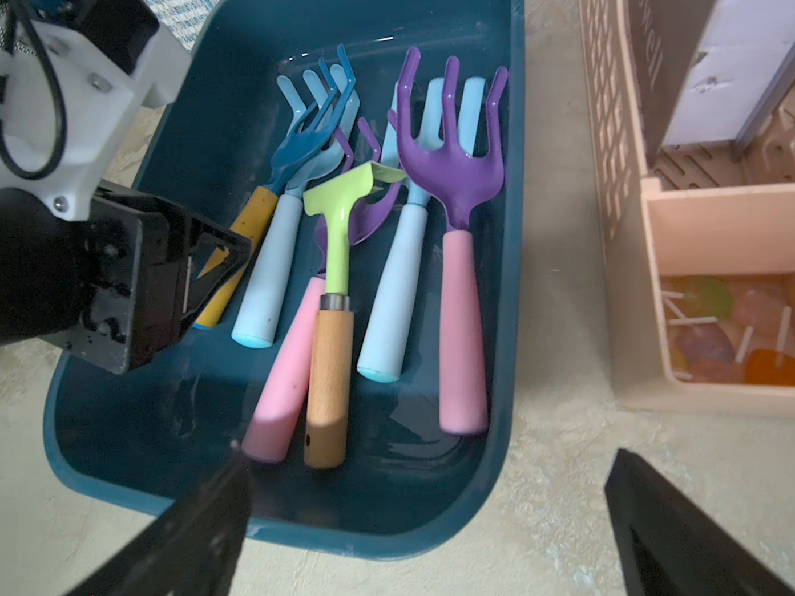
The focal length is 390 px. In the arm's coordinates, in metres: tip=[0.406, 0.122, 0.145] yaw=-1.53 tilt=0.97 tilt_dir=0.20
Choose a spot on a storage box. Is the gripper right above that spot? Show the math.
Storage box: at (364, 548)
Spot straight below the gripper: (467, 486)
Error right in the picture: about -0.039 m
Error up in the picture: about -0.018 m
Picture right, in the arm's axes = (cos(yaw), sin(yaw)) = (cos(-1.53), sin(-1.53)) = (0.041, -0.999)
Picture up, in the arm's axes = (-sin(yaw), cos(yaw)) = (0.999, 0.041)
Move = error right * picture right + error up * picture up = -0.039 * (0.041, -0.999) + (-0.018) * (0.999, 0.041) = (-0.020, 0.038) m
New position = tip + move = (0.406, 0.122) + (-0.020, 0.038) = (0.386, 0.160) m
Length of the move = sqrt((-0.020)^2 + 0.038^2) = 0.043 m
Lined up (within 0.02 m)? 0.043 >= 0.02, so no
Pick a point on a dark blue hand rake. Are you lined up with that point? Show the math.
Dark blue hand rake: at (258, 211)
Spot straight below the gripper: (467, 486)
Error right in the picture: about -0.155 m
Error up in the picture: about 0.167 m
Picture right, in the arm's axes = (cos(yaw), sin(yaw)) = (cos(-1.53), sin(-1.53)) = (0.041, -0.999)
Picture up, in the arm's axes = (-sin(yaw), cos(yaw)) = (0.999, 0.041)
Move = error right * picture right + error up * picture up = -0.155 * (0.041, -0.999) + 0.167 * (0.999, 0.041) = (0.160, 0.162) m
New position = tip + move = (0.406, 0.122) + (0.160, 0.162) = (0.566, 0.284) m
Length of the move = sqrt(0.160^2 + 0.162^2) = 0.228 m
Lined up (within 0.02 m)? 0.228 >= 0.02, so no
